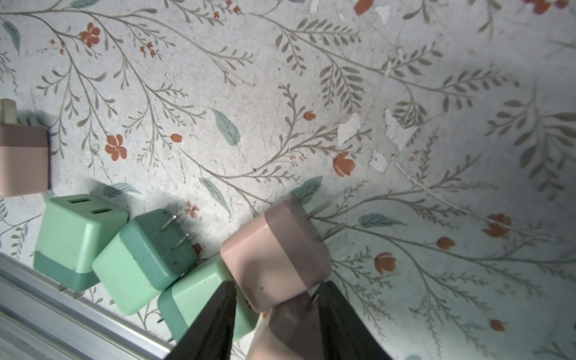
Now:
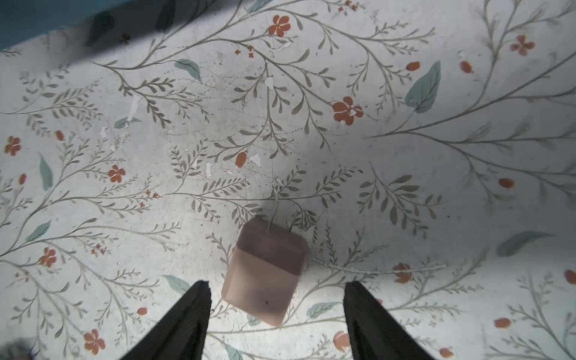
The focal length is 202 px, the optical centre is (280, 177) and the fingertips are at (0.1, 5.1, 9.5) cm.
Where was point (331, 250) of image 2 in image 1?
[424, 164]
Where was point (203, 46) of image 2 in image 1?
out of view
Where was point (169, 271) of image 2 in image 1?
[221, 108]
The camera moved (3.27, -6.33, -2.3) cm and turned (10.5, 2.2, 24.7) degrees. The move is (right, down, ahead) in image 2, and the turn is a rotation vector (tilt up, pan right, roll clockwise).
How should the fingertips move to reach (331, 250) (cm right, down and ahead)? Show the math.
In image 1: (424, 164)
Lens distortion: small
Without the rotation = (424, 164) rotated by (-10.5, -2.2, -24.7) degrees = (400, 145)
Disparity in y = 145 - 250 = -105 px
Pixels from centre = 145 - 177 = -32 px
Depth = (focal length × move down - pixels from centre × move ahead) / disparity = (202 × (-6.33) - (-32) × (-2.3)) / (-105) = (-1278.66 - 73.6) / (-105) = -1352.26 / (-105) = 12.9 cm
Right of the camera ≈ 3.3 cm
Down from the camera ≈ 4.4 cm
Offset = (right, down, depth) - fingertips = (3.3, 4.4, 12.9) - (0.1, 5.1, 9.5) = (3.2, -0.7, 3.4) cm
Between the fingers? no
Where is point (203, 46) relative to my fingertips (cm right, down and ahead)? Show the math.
In image 1: out of view, so can't triangulate
Depth ≈ 15.2 cm
Right of the camera ≈ -5.8 cm
Down from the camera ≈ -9.2 cm
Offset = (right, down, depth) - fingertips = (-5.8, -9.2, 15.2) - (0.1, 5.1, 9.5) = (-5.9, -14.3, 5.7) cm
Between the fingers? no
